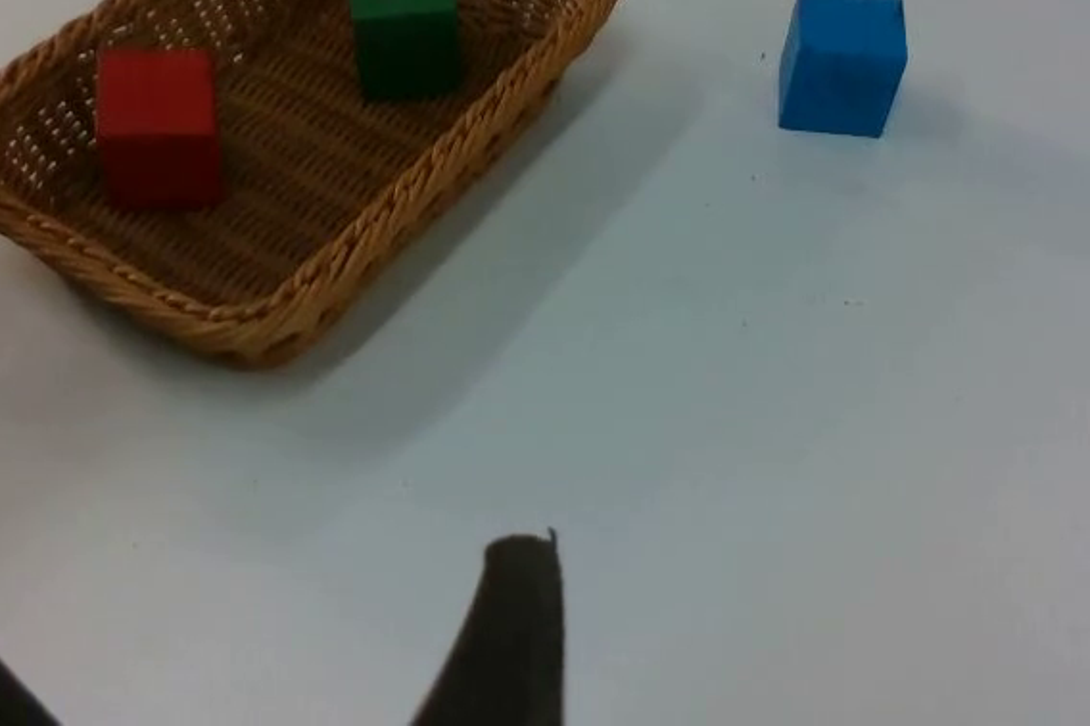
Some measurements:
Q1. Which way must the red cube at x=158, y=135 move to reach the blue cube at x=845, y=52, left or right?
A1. right

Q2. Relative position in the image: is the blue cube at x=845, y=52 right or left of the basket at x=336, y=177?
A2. right

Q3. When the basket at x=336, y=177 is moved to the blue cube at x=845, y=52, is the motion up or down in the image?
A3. up

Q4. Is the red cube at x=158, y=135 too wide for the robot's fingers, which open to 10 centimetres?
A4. no

